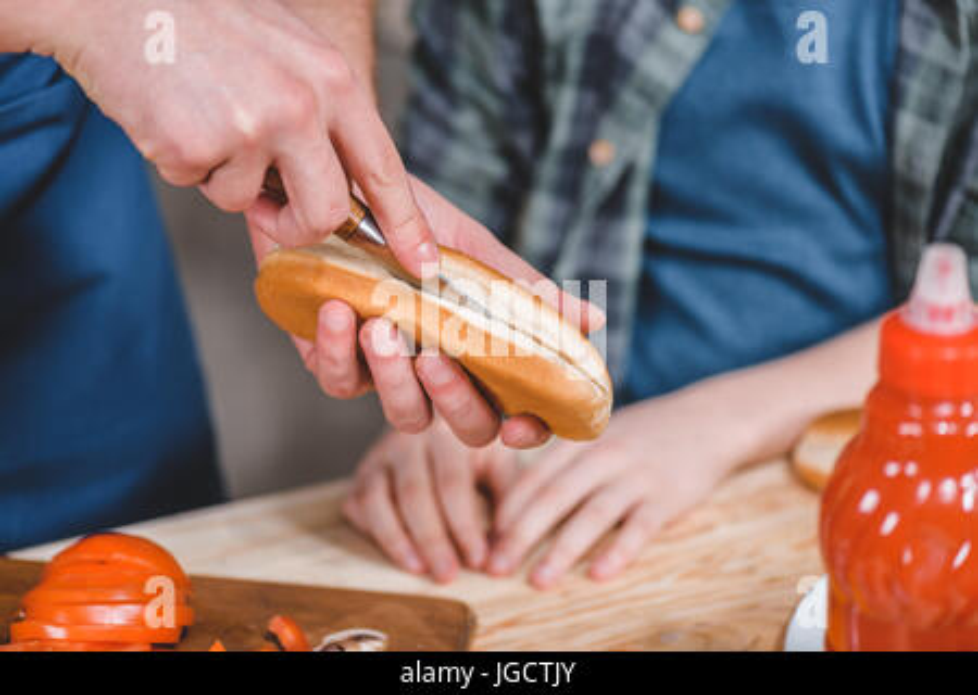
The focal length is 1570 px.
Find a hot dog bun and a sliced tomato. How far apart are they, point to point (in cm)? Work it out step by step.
Hot dog bun: pixel (455, 329), depth ≈ 64.0 cm
Sliced tomato: pixel (94, 633), depth ≈ 62.6 cm
Gap in the image plane ≈ 18.8 cm
Depth gap = 64.0 − 62.6 = 1.4 cm
Straight-line distance = √(gap in the image plane² + depth gap²) = √(18.8² + 1.4²) = 18.9 cm
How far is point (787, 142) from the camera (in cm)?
95.4
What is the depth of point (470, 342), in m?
0.640
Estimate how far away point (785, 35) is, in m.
0.928
